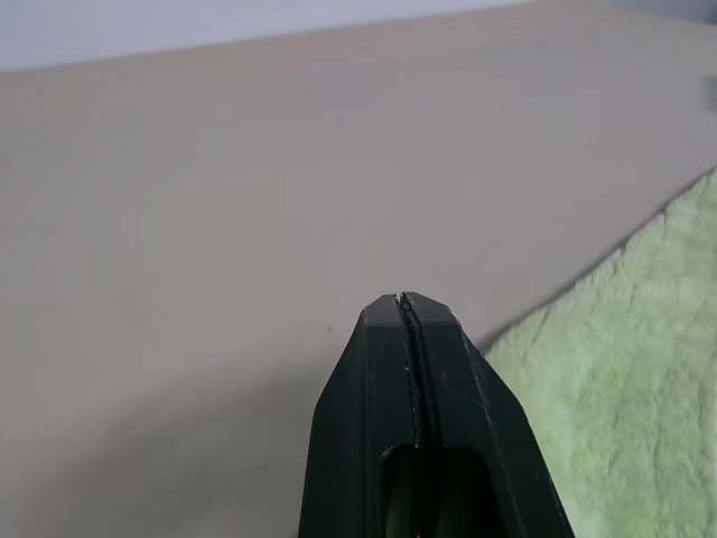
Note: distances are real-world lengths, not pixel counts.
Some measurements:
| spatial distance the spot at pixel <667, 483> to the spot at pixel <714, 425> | 3.3 cm |
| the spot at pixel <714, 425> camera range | 15.1 cm |
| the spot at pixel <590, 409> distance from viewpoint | 15.4 cm |
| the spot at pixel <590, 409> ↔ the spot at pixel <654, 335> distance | 5.0 cm |
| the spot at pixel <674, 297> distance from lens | 19.5 cm |
